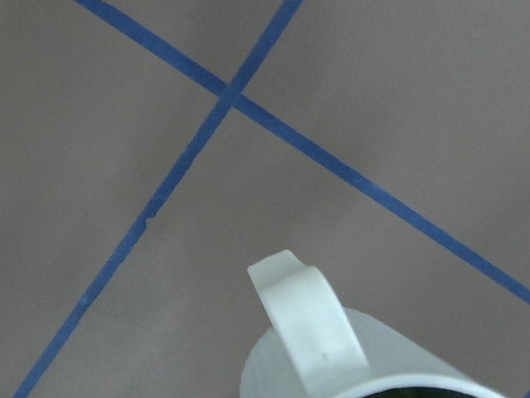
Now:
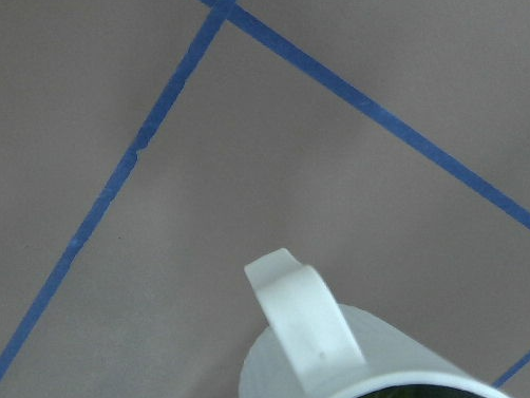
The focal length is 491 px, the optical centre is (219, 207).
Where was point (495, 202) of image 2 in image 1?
[480, 268]
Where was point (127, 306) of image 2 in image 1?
[131, 359]
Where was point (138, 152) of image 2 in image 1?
[147, 220]
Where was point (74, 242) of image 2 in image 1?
[84, 300]
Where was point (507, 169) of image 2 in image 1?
[491, 239]
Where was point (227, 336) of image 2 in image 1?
[225, 387]
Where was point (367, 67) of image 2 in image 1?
[362, 148]
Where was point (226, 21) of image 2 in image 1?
[232, 109]
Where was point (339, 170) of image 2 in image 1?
[334, 239]
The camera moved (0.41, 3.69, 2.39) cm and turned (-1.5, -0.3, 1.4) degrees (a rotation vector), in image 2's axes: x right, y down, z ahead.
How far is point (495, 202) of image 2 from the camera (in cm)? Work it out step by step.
In image 1: (480, 268)
Lens distortion: small
Corrected for the turn = (480, 268) rotated by (1.5, 0.3, -1.4) degrees = (484, 249)
Disparity in y = 249 - 202 = 47 px
Pixels from centre = 249 - 207 = 42 px
Depth = (focal length * move down - pixels from centre * move ahead) / disparity = (491 * 3.69 - 42 * 2.39) / 47 = (1811.79 - 100.38) / 47 = 1711.41 / 47 = 36.4 cm
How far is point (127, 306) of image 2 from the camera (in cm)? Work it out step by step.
In image 1: (131, 359)
Lens distortion: small
Corrected for the turn = (131, 359) rotated by (1.5, 0.3, -1.4) degrees = (138, 347)
Disparity in y = 347 - 306 = 41 px
Pixels from centre = 347 - 207 = 140 px
Depth = (focal length * move down - pixels from centre * move ahead) / disparity = (491 * 3.69 - 140 * 2.39) / 41 = (1811.79 - 334.6) / 41 = 1477.19 / 41 = 36.0 cm
